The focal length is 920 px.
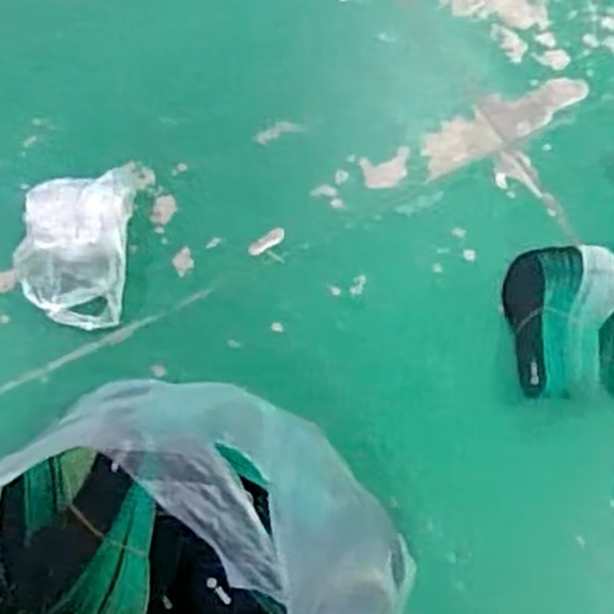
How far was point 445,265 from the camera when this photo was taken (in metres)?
1.697

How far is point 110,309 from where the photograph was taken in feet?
5.276

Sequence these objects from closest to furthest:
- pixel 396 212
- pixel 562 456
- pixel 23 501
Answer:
pixel 23 501
pixel 562 456
pixel 396 212

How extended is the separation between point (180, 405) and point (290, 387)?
468 millimetres

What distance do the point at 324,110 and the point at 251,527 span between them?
109.2cm

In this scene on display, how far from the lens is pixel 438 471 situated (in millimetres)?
1556

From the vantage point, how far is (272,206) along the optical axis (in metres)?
1.747

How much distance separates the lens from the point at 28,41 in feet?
6.814

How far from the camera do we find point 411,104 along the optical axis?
188.4 centimetres

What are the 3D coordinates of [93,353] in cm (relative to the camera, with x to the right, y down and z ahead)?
(-37.4, 8.2, 159.6)

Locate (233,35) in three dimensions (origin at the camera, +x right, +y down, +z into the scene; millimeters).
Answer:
(-158, -578, 1982)

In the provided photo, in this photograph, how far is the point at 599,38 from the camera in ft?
6.431

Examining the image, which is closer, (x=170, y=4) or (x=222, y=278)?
(x=222, y=278)

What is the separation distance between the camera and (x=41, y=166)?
1.787 m

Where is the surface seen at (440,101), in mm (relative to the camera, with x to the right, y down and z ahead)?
(267, -411, 1883)

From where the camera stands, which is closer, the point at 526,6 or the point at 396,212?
the point at 396,212

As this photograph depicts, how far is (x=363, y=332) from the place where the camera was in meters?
1.658

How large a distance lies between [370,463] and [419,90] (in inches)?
30.76

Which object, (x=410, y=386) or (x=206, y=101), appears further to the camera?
(x=206, y=101)

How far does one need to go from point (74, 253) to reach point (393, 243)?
576 millimetres

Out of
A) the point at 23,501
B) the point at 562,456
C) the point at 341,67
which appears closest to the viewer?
the point at 23,501

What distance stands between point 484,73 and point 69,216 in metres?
0.897

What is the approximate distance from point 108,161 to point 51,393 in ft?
1.583
